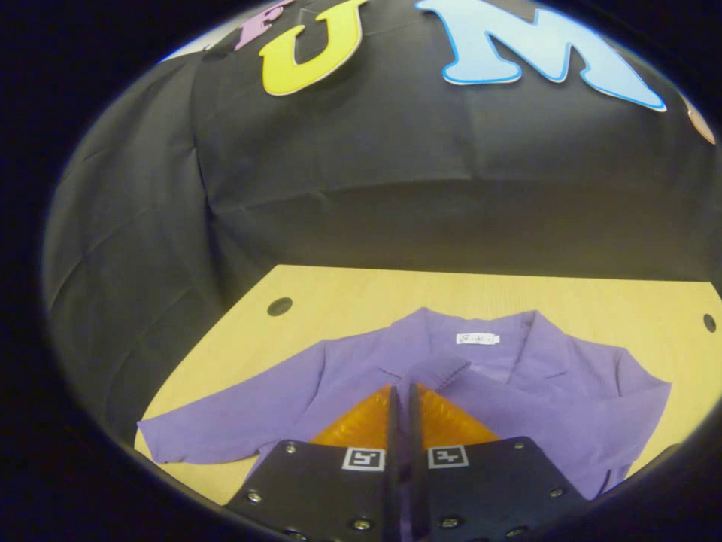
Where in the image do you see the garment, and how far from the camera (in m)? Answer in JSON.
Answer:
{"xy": [559, 391], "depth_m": 0.152}

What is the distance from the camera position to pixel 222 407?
23.0cm

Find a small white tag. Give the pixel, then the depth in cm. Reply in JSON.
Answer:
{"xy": [477, 339], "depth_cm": 25.2}

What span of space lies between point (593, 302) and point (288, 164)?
61.5 centimetres

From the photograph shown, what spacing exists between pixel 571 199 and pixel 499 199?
0.363ft

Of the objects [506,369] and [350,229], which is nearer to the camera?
[506,369]

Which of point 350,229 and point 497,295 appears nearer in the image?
point 497,295

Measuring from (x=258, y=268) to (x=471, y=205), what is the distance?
2.088 feet

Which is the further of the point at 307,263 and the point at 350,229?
the point at 307,263

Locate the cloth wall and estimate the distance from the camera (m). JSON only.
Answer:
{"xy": [446, 172], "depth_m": 0.302}

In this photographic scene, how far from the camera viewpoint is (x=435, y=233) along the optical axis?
1.209ft

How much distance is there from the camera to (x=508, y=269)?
0.343 m

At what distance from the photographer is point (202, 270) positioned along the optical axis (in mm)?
913

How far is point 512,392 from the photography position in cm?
15.5

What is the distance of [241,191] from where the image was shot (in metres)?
0.556

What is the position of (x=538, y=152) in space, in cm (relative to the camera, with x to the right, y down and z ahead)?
(22.1, -18.1, 21.4)

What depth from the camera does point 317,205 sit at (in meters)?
0.453

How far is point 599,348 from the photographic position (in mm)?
166

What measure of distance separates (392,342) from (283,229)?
1.345ft

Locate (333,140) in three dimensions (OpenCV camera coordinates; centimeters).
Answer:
(-5.7, -25.3, 35.9)

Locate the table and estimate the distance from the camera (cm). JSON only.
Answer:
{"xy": [371, 293], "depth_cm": 40.6}
